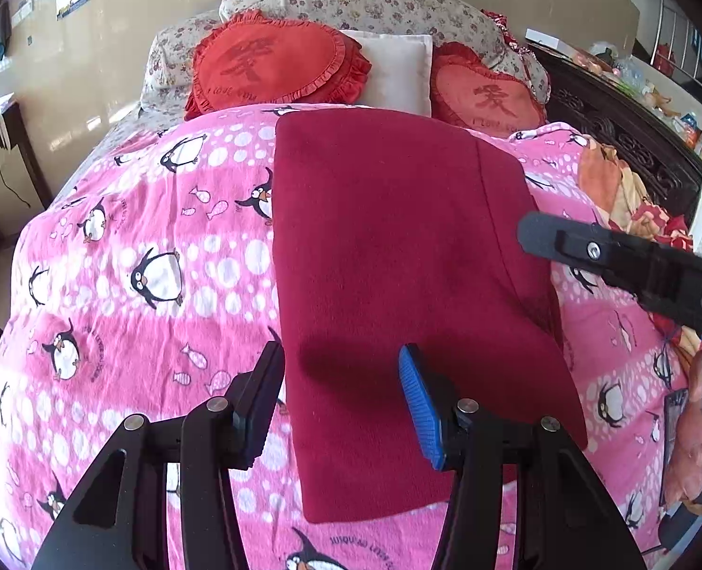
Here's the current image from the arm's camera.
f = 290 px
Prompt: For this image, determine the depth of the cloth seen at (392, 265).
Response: 5.9 inches

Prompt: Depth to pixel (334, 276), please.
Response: 5.8 inches

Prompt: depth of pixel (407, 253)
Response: 6.0 inches

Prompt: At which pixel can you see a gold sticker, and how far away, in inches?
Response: can't see any gold sticker

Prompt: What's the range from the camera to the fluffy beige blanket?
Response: no fluffy beige blanket in view

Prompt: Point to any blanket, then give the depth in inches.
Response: (155, 256), 7.7 inches

